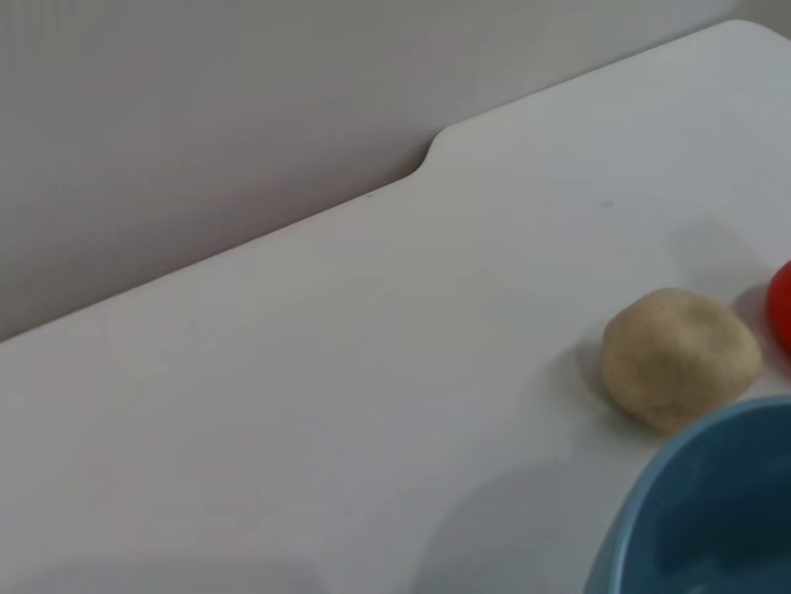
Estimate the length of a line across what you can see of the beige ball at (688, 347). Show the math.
Physical size ≈ 6.1 cm
Endpoints: (611, 400), (736, 316)
Apparent size = √((736 - 611)² + (400 - 316)²) = 151 px
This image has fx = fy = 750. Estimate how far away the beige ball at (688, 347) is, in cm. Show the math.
Distance = focal length · physical size / apparent size = 750 · 6.1 / 151 = 30.3 cm
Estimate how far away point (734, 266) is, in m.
0.415
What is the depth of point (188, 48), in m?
0.296
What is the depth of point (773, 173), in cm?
48.8
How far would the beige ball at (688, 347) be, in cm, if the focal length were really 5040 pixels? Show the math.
Distance = focal length · physical size / apparent size = 5040 · 6.1 / 151 = 203.6 cm
